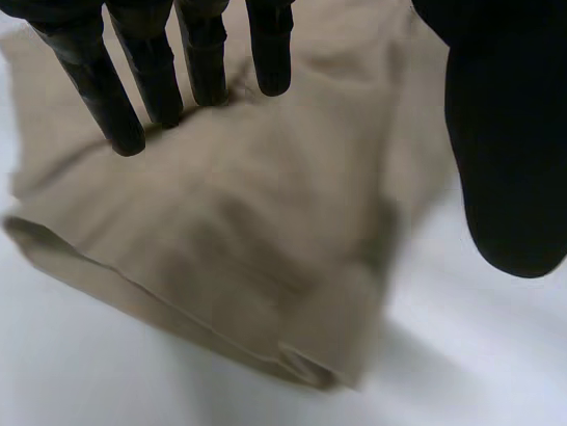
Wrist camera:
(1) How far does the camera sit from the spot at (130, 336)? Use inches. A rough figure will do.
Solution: 9
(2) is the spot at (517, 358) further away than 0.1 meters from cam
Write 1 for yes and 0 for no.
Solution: 1
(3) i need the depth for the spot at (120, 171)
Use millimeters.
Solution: 301
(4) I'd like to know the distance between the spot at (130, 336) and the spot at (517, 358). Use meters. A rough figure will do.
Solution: 0.21
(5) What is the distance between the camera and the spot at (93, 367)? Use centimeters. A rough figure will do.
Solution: 22
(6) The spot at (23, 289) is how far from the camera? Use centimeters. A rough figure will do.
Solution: 25
